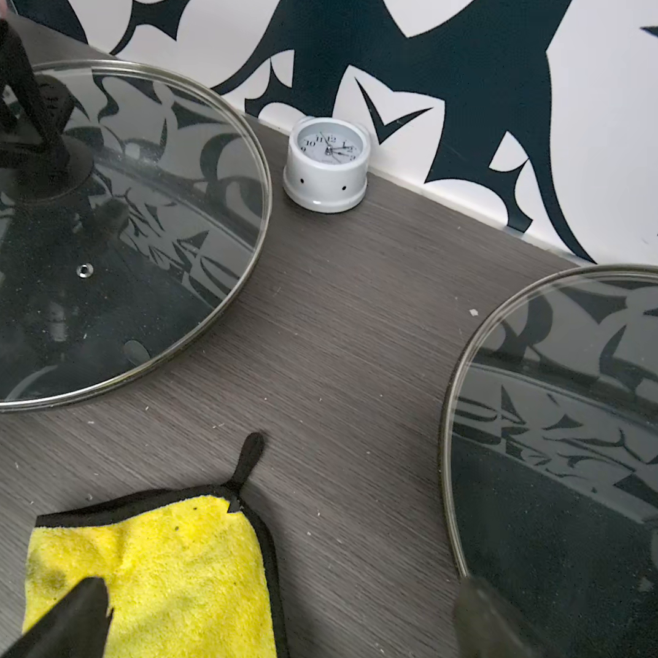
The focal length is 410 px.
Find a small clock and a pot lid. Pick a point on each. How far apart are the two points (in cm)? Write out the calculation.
Small clock: pixel (327, 141), depth ≈ 41.1 cm
Pot lid: pixel (0, 305), depth ≈ 25.7 cm
Gap across the image ≈ 27.7 cm
Depth gap = 41.1 − 25.7 = 15.4 cm
Straight-line distance = √(gap across the image² + depth gap²) = √(27.7² + 15.4²) = 31.7 cm
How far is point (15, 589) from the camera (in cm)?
27.0
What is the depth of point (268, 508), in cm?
29.6
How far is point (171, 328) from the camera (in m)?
0.250
